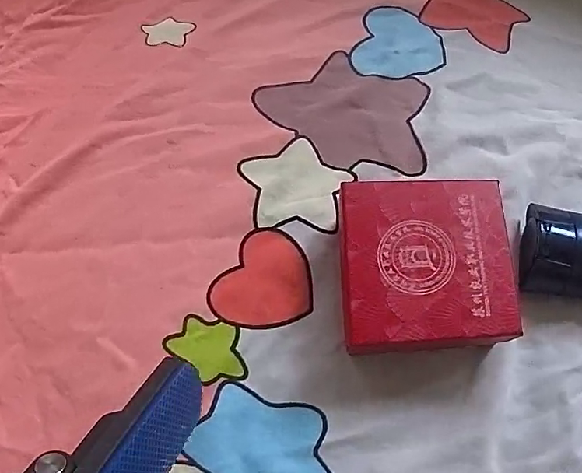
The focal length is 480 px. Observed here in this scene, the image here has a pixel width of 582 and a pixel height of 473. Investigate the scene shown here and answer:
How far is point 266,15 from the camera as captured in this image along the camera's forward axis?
0.276m

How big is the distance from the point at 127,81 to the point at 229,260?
12.8cm

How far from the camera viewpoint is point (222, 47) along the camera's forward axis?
10.54 inches

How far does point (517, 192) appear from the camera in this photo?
228 mm

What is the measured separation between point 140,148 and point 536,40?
256 millimetres

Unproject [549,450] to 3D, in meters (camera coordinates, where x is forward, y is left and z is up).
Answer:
(0.179, -0.112, -0.100)

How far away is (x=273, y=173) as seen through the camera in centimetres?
23.7

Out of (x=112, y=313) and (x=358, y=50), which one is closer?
(x=112, y=313)

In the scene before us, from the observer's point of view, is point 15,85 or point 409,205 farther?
point 15,85

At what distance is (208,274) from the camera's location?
0.719ft

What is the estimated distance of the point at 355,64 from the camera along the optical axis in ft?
0.856

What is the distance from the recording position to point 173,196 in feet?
0.766

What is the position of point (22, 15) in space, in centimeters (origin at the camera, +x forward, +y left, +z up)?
(28.2, 20.4, 15.2)

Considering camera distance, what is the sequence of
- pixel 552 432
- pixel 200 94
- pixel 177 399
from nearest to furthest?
pixel 177 399, pixel 552 432, pixel 200 94

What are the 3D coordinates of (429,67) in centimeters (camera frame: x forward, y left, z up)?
(25.9, -7.8, 9.9)

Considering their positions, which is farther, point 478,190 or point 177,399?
point 478,190

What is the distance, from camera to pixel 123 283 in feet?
0.716

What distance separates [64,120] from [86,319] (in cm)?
11.6

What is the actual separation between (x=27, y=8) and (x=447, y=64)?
0.298 m

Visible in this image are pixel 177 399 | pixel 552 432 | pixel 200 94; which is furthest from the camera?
pixel 200 94

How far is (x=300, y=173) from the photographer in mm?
236

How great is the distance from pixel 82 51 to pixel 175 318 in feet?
0.597

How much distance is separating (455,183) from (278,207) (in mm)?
84
